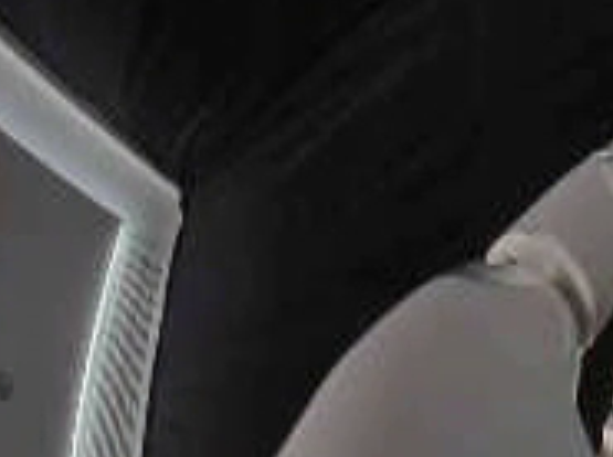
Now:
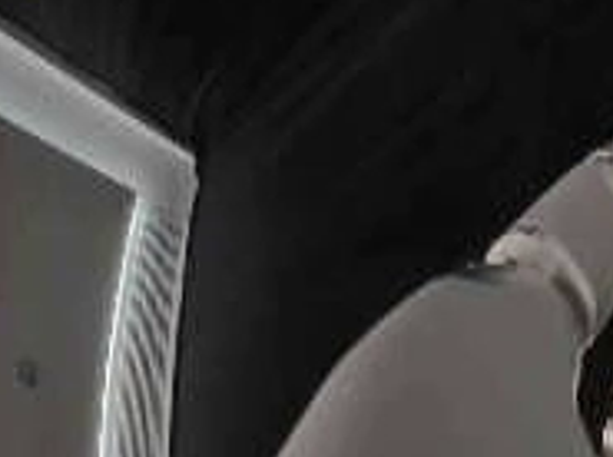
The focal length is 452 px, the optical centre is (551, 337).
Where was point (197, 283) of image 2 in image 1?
[176, 317]
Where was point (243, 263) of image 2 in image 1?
[223, 300]
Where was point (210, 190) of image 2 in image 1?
[194, 227]
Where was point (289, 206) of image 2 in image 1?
[272, 247]
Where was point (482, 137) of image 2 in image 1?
[460, 187]
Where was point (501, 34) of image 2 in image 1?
[482, 92]
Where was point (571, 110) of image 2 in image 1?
[544, 164]
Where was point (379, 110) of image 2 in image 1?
[363, 159]
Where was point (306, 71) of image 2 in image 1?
[295, 118]
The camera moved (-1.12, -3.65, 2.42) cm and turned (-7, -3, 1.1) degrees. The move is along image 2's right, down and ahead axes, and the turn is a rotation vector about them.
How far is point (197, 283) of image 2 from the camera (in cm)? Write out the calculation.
Same point in image 1: (176, 317)
Lens distortion: too large to triangulate
Depth: about 127.5 cm
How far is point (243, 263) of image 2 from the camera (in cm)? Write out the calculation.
Same point in image 1: (223, 300)
Lens distortion: too large to triangulate
Depth: about 113.1 cm
